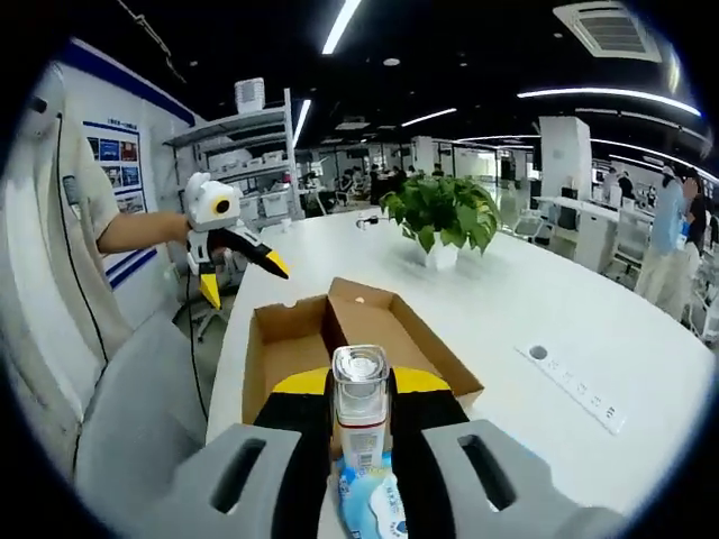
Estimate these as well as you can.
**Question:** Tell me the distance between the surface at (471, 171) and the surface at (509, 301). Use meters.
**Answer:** 5.94

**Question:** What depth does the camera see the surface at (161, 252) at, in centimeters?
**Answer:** 162

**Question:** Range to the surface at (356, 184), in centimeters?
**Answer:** 565

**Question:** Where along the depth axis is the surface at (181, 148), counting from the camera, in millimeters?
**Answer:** 1990

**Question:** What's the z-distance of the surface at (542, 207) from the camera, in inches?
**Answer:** 130

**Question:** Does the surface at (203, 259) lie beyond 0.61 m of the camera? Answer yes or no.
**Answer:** No.

